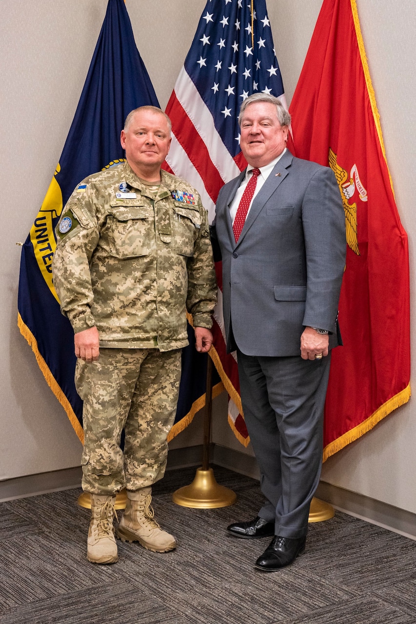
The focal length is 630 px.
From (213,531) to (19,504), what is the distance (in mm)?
938

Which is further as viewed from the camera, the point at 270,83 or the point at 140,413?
the point at 270,83

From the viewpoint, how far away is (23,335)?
9.40 ft

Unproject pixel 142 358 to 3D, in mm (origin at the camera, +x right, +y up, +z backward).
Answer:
(-249, -176, -2395)

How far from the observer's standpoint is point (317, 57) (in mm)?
2787

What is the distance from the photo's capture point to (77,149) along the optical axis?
294 centimetres

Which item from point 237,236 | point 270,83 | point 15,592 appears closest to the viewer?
point 15,592

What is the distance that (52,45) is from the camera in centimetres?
295

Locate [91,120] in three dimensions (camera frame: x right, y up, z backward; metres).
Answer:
(-0.54, 0.88, -2.92)

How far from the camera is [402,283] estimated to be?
8.23 ft

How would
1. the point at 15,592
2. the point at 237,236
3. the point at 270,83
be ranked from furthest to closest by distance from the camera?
the point at 270,83 → the point at 237,236 → the point at 15,592

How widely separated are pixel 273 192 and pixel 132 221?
1.75ft

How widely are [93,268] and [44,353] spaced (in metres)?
0.73

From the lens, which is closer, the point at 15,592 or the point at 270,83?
the point at 15,592

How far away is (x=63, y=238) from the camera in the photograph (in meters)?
2.29

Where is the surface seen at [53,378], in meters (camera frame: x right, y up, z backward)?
(-0.71, -0.31, -2.94)

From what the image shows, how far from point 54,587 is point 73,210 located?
1.30 meters

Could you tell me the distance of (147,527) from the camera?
8.16ft

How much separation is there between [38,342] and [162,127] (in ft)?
3.76

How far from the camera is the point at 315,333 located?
2248mm

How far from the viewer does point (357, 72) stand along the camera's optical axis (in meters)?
2.64

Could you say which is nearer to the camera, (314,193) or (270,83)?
(314,193)

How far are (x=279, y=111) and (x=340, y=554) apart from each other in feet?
5.60
